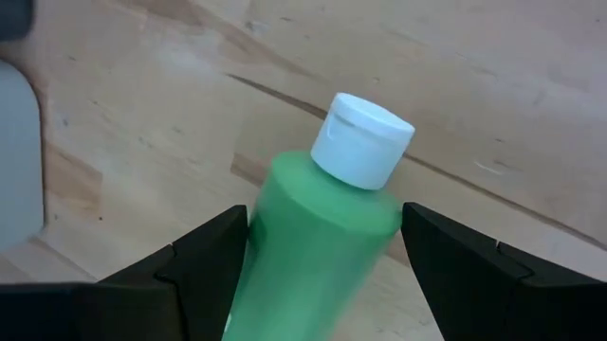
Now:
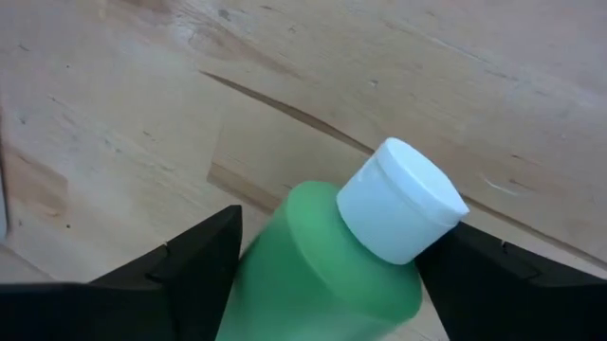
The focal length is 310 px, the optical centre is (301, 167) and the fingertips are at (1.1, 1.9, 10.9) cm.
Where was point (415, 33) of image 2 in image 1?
[411, 38]
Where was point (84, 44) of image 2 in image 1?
[125, 52]
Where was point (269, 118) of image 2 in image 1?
[284, 112]
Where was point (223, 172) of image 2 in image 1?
[247, 164]
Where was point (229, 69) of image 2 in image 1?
[250, 71]
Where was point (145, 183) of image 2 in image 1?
[172, 175]
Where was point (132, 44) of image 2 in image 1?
[167, 51]
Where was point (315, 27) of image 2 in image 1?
[326, 35]
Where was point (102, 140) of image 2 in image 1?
[136, 137]
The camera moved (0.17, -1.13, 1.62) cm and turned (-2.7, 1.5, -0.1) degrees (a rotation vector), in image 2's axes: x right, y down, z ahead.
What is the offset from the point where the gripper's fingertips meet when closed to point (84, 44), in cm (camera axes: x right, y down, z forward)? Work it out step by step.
Match in image 1: (125, 52)
Lens distortion: small
With the camera's turn undone = (125, 52) rotated by (2.7, -1.5, 0.1) degrees = (111, 33)
Shift in x = 111 - 84 = 27 px
Pixels from centre = 111 - 301 = -190 px
Depth = (focal length · move right - pixels from centre · move ahead) / shift = (310 · 0.17 - (-190) · 1.62) / 27 = (52.7 - (-307.8)) / 27 = 360.5 / 27 = 13.4 cm
Right of the camera = (x - centre x) · depth / focal length = (84 - 301) · 13.4 / 310 = -9.4 cm
Down from the camera = (y - centre y) · depth / focal length = (44 - 167) · 13.4 / 310 = -5.3 cm
From the fingertips = (right, down, depth) - fingertips = (-9.4, -5.3, 13.4) - (1.1, 1.9, 10.9) = (-10.5, -7.2, 2.5) cm
Between the fingers? no
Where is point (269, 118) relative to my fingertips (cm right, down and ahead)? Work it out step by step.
Match in image 1: (284, 112)
Lens distortion: small
With the camera's turn undone = (284, 112) rotated by (2.7, -1.5, 0.1) degrees = (276, 97)
Shift in y = 97 - 118 = -21 px
Pixels from centre = 97 - 167 = -70 px
Depth = (focal length · move down - pixels from centre · move ahead) / shift = (310 · (-1.13) - (-70) · 1.62) / (-21) = (-350.3 - (-113.4)) / (-21) = -236.9 / (-21) = 11.3 cm
Right of the camera = (x - centre x) · depth / focal length = (269 - 301) · 11.3 / 310 = -1.2 cm
Down from the camera = (y - centre y) · depth / focal length = (118 - 167) · 11.3 / 310 = -1.8 cm
From the fingertips = (right, down, depth) - fingertips = (-1.2, -1.8, 11.3) - (1.1, 1.9, 10.9) = (-2.3, -3.7, 0.4) cm
Between the fingers? no
